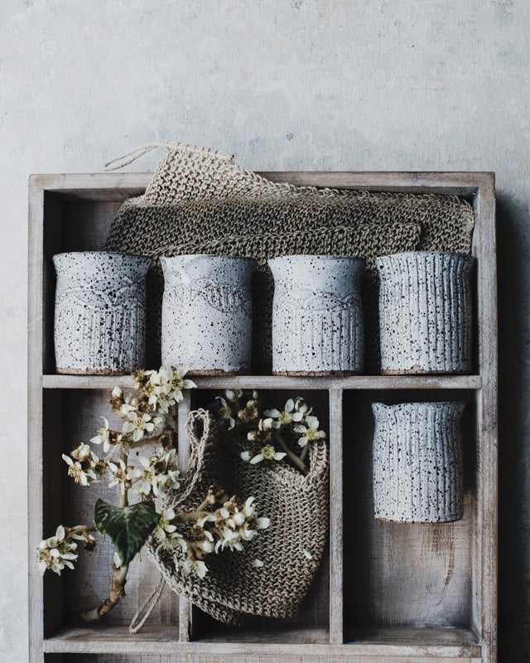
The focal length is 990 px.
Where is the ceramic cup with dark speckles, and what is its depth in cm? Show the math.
Position in the image: (99, 312)
Edges: (98, 374), (101, 251)
Size in the image = sqrt((101 - 98)^2 + (374 - 251)^2) = 123 px
Physical size: about 10.1 cm
Distance = focal length * physical size / size in the image = 990 * 10.1 / 123 = 81.3 cm
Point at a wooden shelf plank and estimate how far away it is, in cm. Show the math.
Position in the image: (277, 381)
Edges: (42, 381), (479, 384)
Size in the image = sqrt((479 - 42)^2 + (384 - 381)^2) = 437 px
Physical size: about 36.2 cm
Distance = focal length * physical size / size in the image = 990 * 36.2 / 437 = 82.0 cm
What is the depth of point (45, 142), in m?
0.92
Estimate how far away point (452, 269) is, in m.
0.81
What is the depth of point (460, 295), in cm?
81.1
